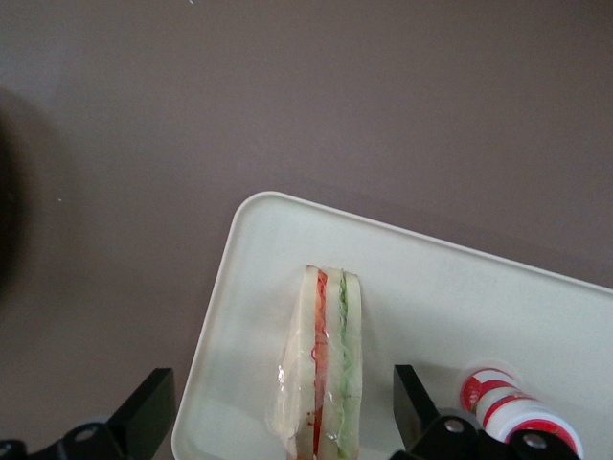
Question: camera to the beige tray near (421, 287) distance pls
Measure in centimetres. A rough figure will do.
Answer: That's 31 cm.

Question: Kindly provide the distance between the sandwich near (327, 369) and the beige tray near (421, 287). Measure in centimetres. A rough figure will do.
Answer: Roughly 11 cm.

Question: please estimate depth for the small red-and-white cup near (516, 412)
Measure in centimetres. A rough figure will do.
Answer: It's about 23 cm away.

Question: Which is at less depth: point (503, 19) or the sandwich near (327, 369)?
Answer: Should be the sandwich near (327, 369).

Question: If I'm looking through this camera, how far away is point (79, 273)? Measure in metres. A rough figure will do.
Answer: Approximately 0.34 m.

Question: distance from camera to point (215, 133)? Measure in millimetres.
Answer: Its depth is about 325 mm.

